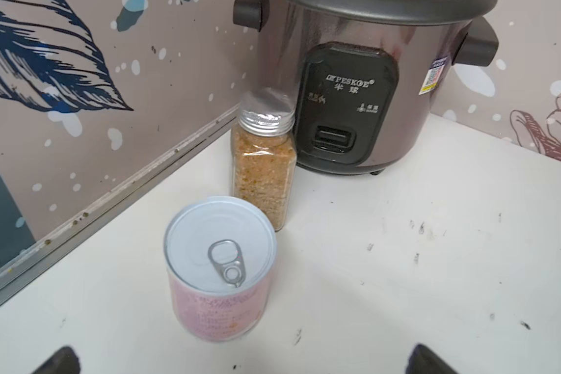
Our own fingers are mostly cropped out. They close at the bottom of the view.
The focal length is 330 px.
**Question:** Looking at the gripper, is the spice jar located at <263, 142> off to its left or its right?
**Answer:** right

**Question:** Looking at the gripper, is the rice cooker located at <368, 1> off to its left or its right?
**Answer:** right

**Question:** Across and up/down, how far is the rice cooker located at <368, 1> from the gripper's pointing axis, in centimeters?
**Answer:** 8.8cm to the right, then 8.4cm up

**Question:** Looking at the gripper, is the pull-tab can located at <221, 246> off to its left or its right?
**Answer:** left

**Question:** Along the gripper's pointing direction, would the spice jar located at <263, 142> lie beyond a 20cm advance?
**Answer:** no

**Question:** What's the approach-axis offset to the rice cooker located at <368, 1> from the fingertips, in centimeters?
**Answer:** approximately 19.0cm

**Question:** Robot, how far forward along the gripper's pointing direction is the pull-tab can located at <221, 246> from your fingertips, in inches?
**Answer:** approximately 4.3in

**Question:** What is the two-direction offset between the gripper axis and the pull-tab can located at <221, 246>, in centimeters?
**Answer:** 1.3cm to the left, then 4.9cm down

